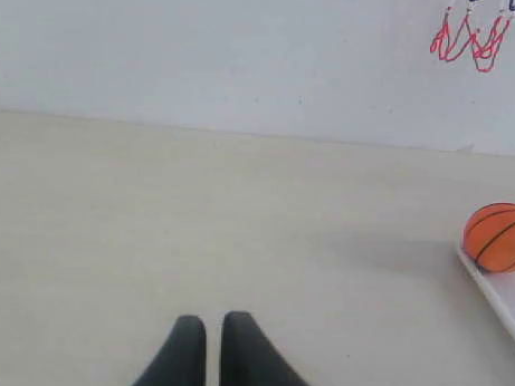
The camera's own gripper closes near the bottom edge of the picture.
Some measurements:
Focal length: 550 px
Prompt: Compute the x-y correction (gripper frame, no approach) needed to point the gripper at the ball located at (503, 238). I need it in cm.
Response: 23.3 right, then 9.0 down

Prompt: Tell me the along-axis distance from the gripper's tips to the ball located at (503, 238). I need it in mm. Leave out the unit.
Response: 318

